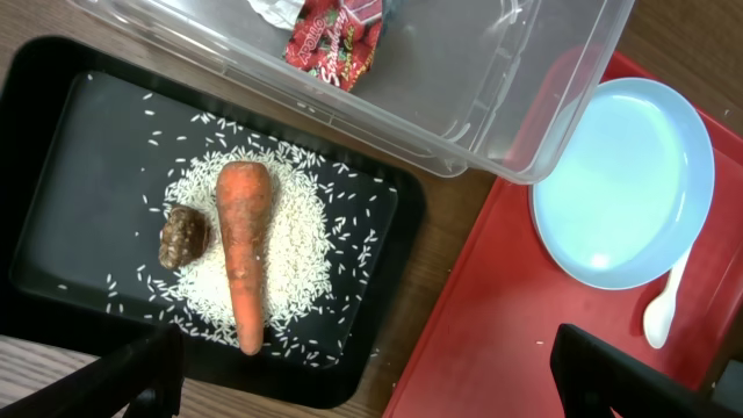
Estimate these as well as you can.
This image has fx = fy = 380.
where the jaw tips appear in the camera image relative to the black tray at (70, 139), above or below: below
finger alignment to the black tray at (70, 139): 8.2 inches left, then 0.1 inches up
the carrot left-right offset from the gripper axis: 3.4 inches left
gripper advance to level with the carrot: 5.9 inches
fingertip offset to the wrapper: 0.9 inches left, then 2.3 inches up, then 8.5 inches forward
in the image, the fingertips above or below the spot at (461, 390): above
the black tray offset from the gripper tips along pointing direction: 7.1 inches
